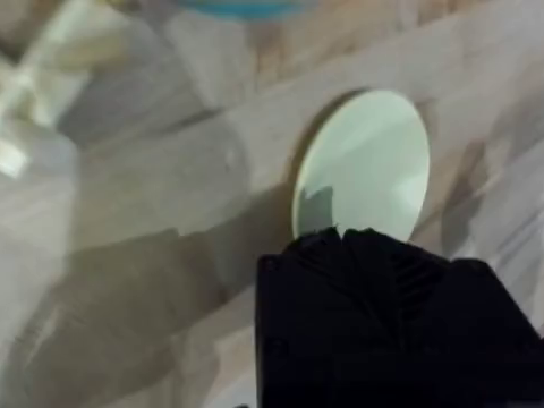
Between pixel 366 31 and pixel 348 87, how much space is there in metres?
0.030

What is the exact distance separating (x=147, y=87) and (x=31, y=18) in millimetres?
42

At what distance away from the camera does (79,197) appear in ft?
0.476

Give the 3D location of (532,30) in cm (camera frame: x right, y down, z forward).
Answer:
(19.7, -13.2, 32.7)

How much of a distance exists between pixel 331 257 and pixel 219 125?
0.072 meters

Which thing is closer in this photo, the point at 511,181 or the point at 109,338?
the point at 109,338

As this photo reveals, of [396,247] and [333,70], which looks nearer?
[396,247]

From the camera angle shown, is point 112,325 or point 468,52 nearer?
point 112,325

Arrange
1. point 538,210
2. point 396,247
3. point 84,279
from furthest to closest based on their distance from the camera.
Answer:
point 538,210 → point 396,247 → point 84,279

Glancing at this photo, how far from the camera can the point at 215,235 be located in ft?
0.617

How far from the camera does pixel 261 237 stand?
206 millimetres

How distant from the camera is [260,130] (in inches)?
7.44

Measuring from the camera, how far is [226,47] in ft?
0.550

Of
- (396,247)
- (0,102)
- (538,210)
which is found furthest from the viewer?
(538,210)

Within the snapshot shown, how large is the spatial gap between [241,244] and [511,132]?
0.271 meters

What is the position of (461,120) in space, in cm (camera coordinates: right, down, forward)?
(13.2, -5.8, 29.8)

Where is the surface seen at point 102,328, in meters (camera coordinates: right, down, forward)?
(-0.069, 0.050, 0.163)

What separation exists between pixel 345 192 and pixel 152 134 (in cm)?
11.6

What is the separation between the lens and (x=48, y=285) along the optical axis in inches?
5.72

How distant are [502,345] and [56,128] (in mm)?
157

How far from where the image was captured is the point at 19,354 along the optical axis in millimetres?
144

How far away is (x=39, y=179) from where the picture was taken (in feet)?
0.444

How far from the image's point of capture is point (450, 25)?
0.260 metres
